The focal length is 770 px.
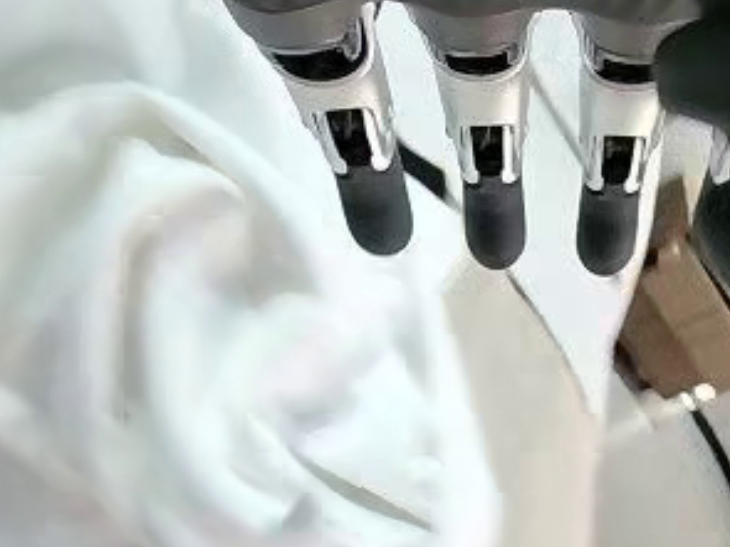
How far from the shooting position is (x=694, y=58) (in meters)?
0.061

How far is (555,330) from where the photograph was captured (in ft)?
1.576

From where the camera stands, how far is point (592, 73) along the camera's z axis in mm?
125

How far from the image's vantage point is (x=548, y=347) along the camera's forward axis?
460mm

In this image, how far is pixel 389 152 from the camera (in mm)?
149

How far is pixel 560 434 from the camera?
42.3cm

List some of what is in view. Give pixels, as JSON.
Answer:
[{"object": "white cloth", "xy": [53, 399]}]

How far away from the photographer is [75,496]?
0.595 feet

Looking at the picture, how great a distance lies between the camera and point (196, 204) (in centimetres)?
18.7
